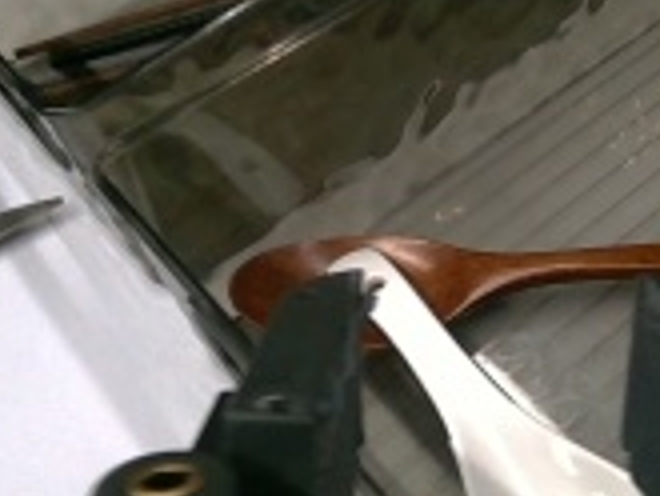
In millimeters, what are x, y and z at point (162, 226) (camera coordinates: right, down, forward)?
(-47, -6, 251)

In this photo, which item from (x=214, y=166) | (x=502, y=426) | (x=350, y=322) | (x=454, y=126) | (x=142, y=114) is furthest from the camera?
(x=454, y=126)

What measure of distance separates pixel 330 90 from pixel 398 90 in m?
0.02

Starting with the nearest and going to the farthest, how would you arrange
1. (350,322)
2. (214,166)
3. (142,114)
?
(350,322)
(142,114)
(214,166)

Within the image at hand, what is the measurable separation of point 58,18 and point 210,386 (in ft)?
0.61

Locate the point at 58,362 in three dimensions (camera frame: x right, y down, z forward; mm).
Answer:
(-80, 34, 264)

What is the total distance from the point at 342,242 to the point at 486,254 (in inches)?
1.64

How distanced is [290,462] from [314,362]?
0.01 m

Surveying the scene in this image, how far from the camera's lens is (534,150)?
0.28m

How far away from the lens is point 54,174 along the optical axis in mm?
318

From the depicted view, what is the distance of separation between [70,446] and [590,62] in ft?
0.66

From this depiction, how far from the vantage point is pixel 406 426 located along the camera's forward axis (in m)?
0.22

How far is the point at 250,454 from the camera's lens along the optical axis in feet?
0.24

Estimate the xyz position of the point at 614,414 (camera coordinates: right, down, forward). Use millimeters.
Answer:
(71, 42, 211)

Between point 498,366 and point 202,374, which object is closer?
point 498,366

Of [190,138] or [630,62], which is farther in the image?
[630,62]

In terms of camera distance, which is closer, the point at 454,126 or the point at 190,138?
the point at 190,138

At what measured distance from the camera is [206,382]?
0.25 metres

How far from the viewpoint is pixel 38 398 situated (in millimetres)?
257

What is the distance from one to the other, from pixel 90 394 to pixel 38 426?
0.02 meters

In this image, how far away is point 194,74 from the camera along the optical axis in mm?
227

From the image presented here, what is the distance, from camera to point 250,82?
23.6cm

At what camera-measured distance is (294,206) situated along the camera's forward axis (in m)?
0.27
